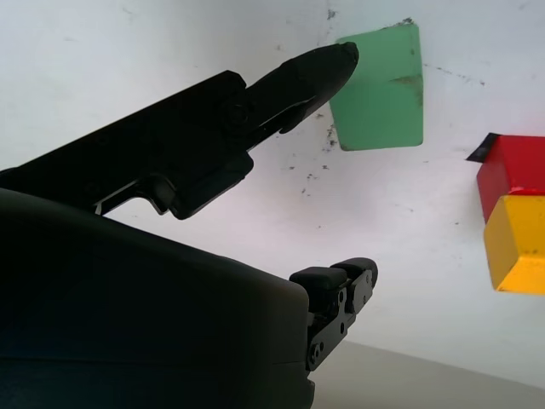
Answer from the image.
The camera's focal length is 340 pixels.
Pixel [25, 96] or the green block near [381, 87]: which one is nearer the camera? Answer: The green block near [381, 87]
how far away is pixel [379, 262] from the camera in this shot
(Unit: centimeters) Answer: 41.7 cm
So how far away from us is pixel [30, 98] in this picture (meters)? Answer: 0.297 m
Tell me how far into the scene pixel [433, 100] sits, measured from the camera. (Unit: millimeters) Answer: 220 mm
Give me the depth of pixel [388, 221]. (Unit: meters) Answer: 0.341 m
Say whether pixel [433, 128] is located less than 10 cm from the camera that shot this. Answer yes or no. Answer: No
